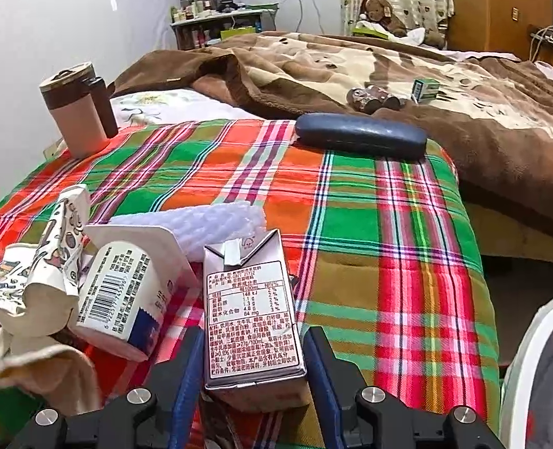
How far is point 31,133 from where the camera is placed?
1.030 m

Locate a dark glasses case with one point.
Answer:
(360,135)

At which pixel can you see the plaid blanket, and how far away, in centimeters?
[386, 237], 21.5 centimeters

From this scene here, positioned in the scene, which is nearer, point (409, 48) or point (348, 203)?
point (348, 203)

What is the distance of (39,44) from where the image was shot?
94.2 cm

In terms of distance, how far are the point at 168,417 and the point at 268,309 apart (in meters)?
0.056

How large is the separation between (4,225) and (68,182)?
10.2 cm

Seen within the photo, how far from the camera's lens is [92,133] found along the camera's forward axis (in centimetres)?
38.5

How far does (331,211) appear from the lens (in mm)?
242

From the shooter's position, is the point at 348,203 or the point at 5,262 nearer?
the point at 5,262

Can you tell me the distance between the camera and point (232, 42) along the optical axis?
1.315 metres

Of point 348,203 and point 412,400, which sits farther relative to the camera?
point 348,203

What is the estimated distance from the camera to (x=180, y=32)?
2036 mm

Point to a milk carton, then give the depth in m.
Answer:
[251,324], 0.108 m

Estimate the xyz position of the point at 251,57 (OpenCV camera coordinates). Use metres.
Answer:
(-0.068, -0.524, 0.882)

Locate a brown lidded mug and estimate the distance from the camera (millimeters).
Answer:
(75,112), 348 millimeters

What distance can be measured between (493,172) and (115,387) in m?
0.613

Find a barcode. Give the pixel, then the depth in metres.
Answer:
(106, 292), 0.132 metres

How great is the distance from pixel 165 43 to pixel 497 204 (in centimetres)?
227.8

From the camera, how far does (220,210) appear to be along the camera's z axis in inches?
7.11

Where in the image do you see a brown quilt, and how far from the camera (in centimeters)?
(462, 89), 83.6 centimeters

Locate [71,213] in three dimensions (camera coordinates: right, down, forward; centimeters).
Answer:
(-11.0, -0.8, 14.4)

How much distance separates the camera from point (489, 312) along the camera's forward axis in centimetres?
16.2
